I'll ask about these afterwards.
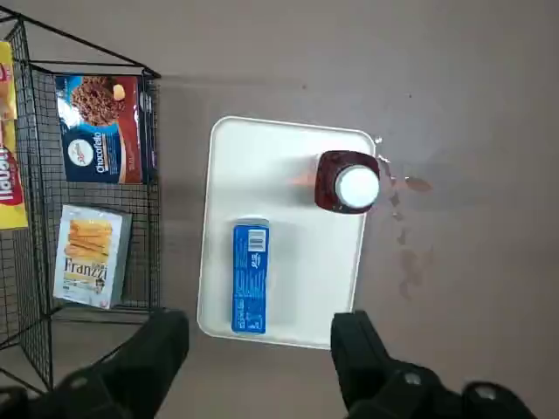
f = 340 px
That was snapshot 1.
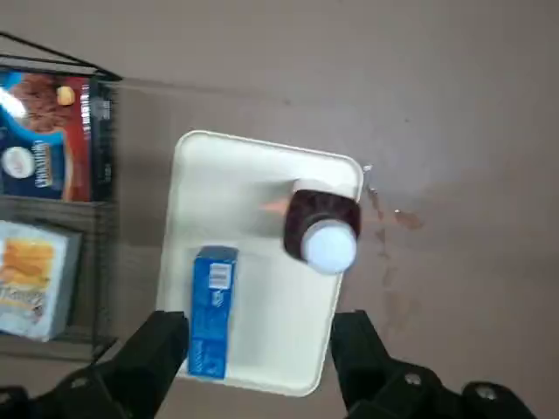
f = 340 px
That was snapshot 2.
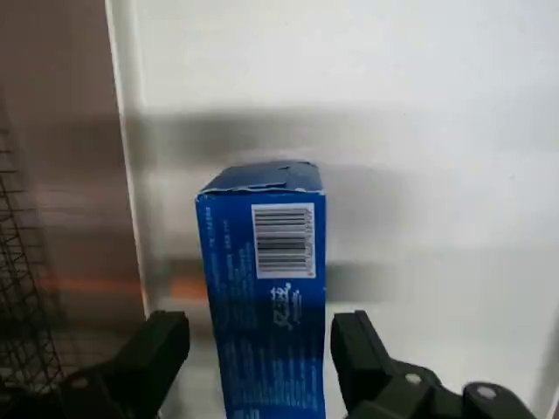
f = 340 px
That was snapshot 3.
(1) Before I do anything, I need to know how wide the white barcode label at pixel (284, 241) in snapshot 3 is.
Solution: Roughly 2.5 cm.
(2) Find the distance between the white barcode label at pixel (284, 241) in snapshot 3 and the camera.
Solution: Depth: 14.1 cm.
